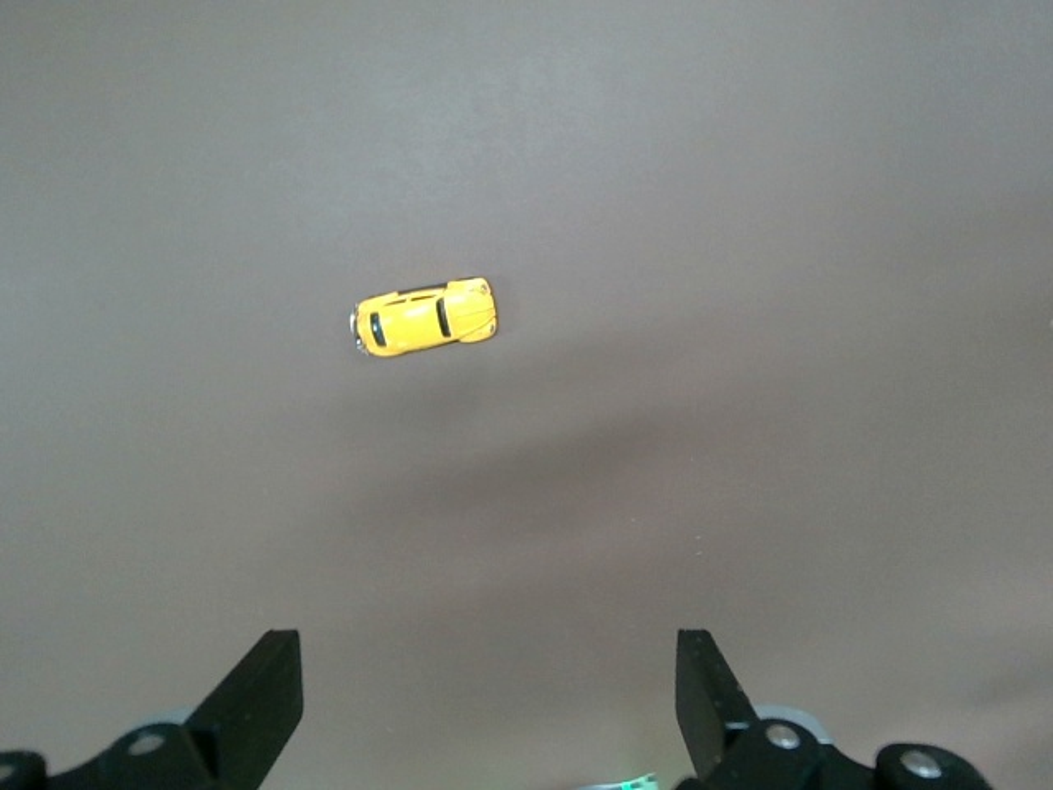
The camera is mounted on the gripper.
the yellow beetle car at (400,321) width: 4.6 cm
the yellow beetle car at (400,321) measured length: 10.8 cm
